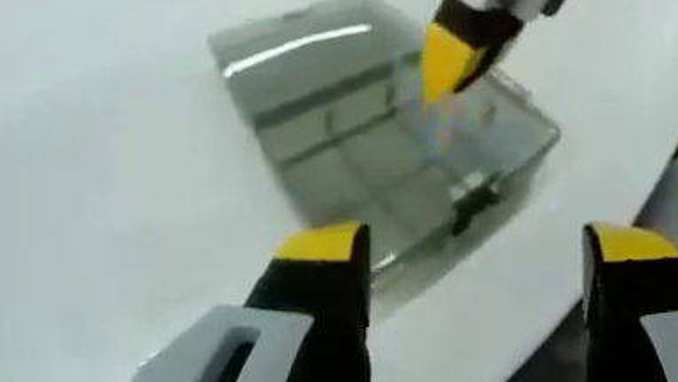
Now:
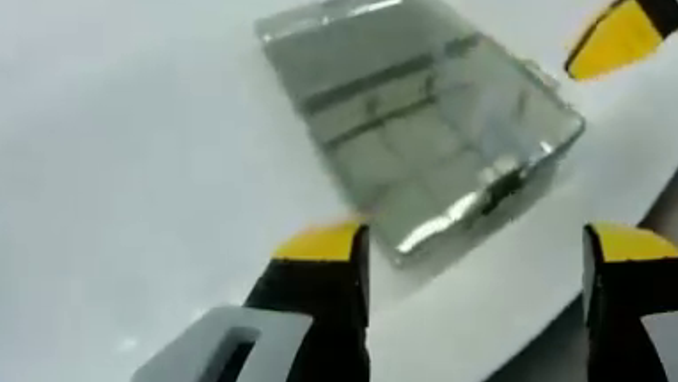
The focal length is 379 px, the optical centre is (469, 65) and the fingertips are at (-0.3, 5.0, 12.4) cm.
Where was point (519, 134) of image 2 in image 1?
[488, 145]
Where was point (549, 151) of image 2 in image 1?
[522, 163]
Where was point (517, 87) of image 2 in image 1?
[483, 97]
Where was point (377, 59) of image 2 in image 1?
[334, 72]
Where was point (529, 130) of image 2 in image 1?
[499, 141]
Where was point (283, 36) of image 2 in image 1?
[237, 51]
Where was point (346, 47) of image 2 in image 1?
[303, 60]
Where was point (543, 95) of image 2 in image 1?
[512, 103]
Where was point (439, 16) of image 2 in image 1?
[398, 28]
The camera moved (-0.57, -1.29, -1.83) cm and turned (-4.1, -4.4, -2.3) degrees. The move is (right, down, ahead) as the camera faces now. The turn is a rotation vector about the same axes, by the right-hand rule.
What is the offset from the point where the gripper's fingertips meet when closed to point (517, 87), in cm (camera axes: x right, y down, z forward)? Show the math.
In image 1: (483, 97)
Lens distortion: small
With the camera's turn undone = (483, 97) rotated by (4.1, 4.4, 2.3) degrees = (511, 71)
Disparity in y = 71 − 87 = -16 px
Pixels from centre = 71 − 65 = 6 px
Depth = (focal length × move down − pixels from centre × move ahead) ÷ disparity = (379 × (-1.29) − 6 × (-1.83)) ÷ (-16) = (-488.91 − (-10.98)) ÷ (-16) = -477.93 ÷ (-16) = 29.9 cm
Right of the camera = (x − centre x) × depth ÷ focal length = (517 − 469) × 29.9 ÷ 379 = 3.8 cm
Down from the camera = (y − centre y) × depth ÷ focal length = (87 − 65) × 29.9 ÷ 379 = 1.7 cm
Offset = (right, down, depth) − fingertips = (3.8, 1.7, 29.9) − (-0.3, 5.0, 12.4) = (4.1, -3.3, 17.5) cm
Between the fingers? no
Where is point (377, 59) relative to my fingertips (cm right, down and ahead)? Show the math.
In image 1: (334, 72)
Lens distortion: small
With the camera's turn undone = (334, 72) rotated by (4.1, 4.4, 2.3) degrees = (366, 40)
Disparity in y = 40 − 59 = -19 px
Pixels from centre = 40 − 65 = -25 px
Depth = (focal length × move down − pixels from centre × move ahead) ÷ disparity = (379 × (-1.29) − (-25) × (-1.83)) ÷ (-19) = (-488.91 − 45.75) ÷ (-19) = -534.66 ÷ (-19) = 28.1 cm
Right of the camera ≈ -7.0 cm
Down from the camera ≈ -0.5 cm
Offset = (right, down, depth) − fingertips = (-7.0, -0.5, 28.1) − (-0.3, 5.0, 12.4) = (-6.7, -5.5, 15.7) cm
Between the fingers? no
